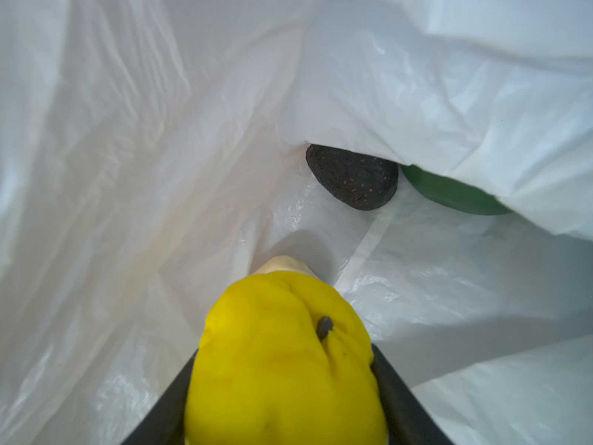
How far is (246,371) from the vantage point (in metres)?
0.063

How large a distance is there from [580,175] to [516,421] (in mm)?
164

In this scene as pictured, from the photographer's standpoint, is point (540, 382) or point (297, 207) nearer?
point (540, 382)

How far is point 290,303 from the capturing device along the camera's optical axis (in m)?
0.079

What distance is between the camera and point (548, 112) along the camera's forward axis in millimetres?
66

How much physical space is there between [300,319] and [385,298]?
158mm

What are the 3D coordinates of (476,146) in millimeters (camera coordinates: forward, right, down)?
(78, 55, -22)

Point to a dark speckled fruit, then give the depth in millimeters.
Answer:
[354,177], 192 millimeters

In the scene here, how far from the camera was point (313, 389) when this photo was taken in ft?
0.207

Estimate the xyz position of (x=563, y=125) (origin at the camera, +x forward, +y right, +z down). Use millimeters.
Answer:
(65, 68, -23)

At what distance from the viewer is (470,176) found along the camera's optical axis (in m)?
0.084

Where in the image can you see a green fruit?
(452, 193)

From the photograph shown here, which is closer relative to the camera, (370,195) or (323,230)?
(370,195)

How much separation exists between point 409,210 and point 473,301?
7.6cm

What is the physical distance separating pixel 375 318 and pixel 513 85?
0.183 meters

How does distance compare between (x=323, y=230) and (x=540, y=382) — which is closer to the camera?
(x=540, y=382)

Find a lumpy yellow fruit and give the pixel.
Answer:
[278, 369]

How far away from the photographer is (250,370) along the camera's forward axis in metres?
0.063

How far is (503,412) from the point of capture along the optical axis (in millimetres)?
161

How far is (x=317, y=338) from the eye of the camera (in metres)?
0.074
